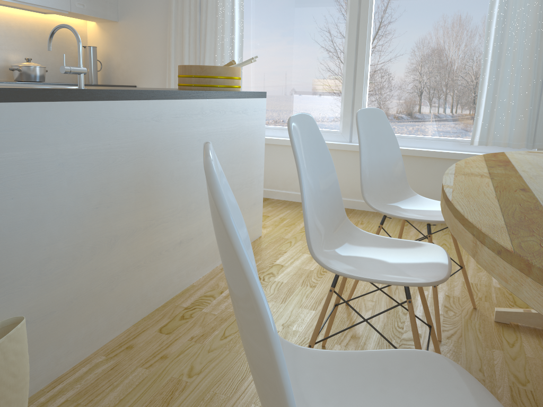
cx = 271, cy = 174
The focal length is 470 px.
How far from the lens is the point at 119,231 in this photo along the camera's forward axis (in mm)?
1781

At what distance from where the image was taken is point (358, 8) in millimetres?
3753

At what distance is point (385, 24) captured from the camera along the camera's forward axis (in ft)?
12.2

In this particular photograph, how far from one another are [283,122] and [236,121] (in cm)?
157

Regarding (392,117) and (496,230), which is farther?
(392,117)

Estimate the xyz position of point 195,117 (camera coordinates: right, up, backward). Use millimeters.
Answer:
(-356, 267, -2214)

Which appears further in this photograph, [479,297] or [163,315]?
[479,297]

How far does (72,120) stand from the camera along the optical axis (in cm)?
151

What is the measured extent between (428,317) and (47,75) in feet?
13.1

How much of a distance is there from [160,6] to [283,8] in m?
1.19

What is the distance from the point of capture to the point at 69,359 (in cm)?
161

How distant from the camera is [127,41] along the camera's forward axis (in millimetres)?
4527

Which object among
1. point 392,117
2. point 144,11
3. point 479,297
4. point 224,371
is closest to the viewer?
point 224,371

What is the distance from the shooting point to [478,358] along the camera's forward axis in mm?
1767

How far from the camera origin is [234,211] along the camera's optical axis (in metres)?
0.76

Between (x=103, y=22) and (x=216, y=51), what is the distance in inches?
53.1

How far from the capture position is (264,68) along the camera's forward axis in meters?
4.14

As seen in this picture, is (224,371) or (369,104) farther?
(369,104)

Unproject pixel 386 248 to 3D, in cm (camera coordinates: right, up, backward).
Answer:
(39, -25, -158)

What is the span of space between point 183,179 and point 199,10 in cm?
244

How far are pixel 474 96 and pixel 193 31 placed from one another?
95.1 inches

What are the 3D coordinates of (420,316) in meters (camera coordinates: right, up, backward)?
(0.66, -0.63, -2.08)

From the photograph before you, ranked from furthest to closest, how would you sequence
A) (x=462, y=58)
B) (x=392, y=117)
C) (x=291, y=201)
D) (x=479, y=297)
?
(x=291, y=201) → (x=392, y=117) → (x=462, y=58) → (x=479, y=297)
